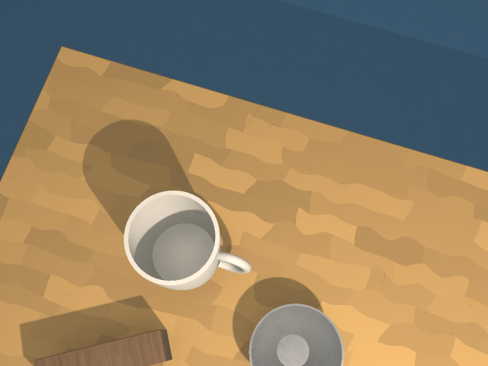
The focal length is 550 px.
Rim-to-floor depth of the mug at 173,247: 5.0 inches
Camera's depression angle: 74°
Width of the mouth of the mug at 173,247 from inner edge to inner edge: 3.5 inches
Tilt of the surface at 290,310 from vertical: 30°
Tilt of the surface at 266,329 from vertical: 34°
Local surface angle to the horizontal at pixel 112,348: 0°
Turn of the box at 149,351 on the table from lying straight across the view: 13°
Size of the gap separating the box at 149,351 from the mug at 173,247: 1.8 inches
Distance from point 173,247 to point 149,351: 5.4 inches
